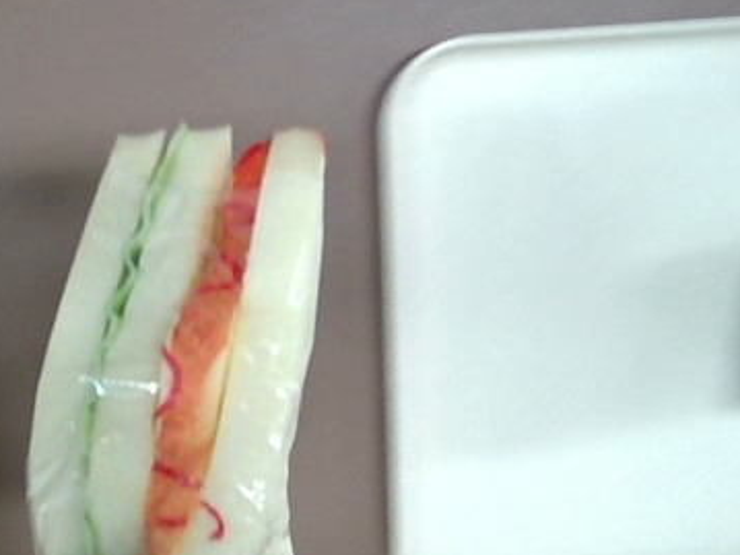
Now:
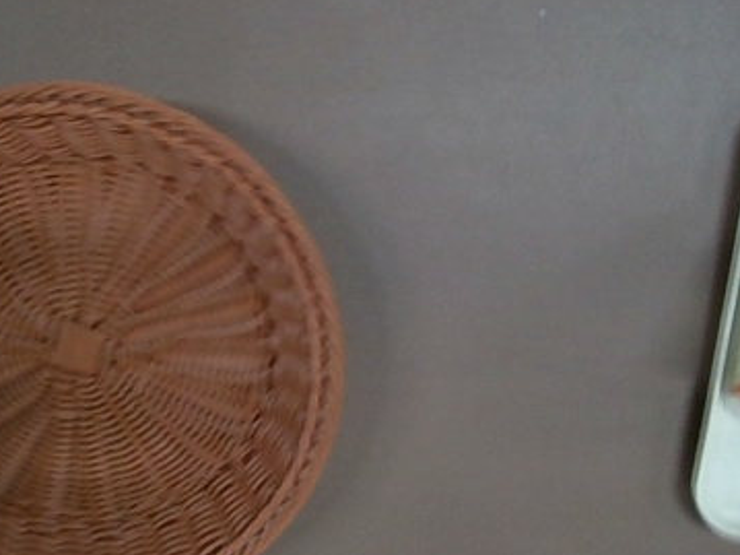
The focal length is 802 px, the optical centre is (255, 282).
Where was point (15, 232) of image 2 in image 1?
out of view
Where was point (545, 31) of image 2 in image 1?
[80, 23]
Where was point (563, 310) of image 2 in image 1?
hidden
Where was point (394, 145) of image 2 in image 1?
out of view
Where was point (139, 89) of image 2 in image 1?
out of view
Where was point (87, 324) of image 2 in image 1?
out of view
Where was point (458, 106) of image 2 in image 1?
out of view
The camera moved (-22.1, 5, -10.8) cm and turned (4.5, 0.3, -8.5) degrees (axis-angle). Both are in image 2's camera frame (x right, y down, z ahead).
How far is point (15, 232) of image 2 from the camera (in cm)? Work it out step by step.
Match in image 1: out of view, so can't triangulate
Depth ≈ 45.4 cm
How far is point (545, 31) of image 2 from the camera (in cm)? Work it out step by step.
Match in image 1: (80, 23)
Lens distortion: small
Without the rotation = (80, 23) rotated by (-4.5, -0.3, 8.5) degrees = (114, 68)
Parallax in x = 114 - 545 = -431 px
Pixels from centre = 114 - 255 = -141 px
Depth = (focal length · move right - pixels from centre · move ahead) / parallax = (802 · (-22.1) - (-141) · (-10.8)) / (-431) = (-17724.2 - 1522.8) / (-431) = -19247 / (-431) = 44.7 cm
